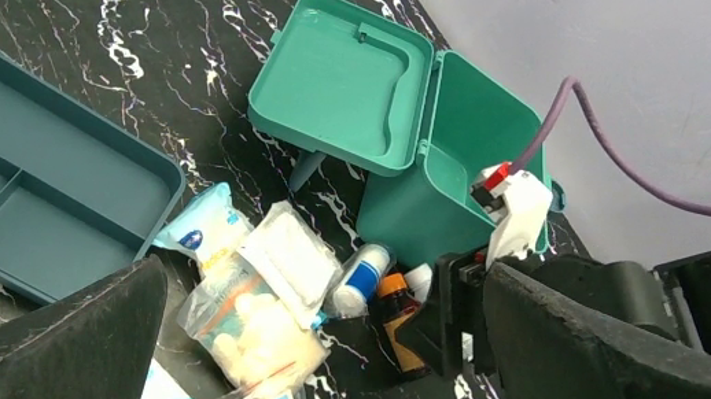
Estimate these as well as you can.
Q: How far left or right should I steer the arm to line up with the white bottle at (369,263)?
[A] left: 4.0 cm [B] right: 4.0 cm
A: [B]
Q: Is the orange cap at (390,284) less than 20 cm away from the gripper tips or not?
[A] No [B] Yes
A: [A]
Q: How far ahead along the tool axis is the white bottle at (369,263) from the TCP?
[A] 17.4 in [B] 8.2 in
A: [B]
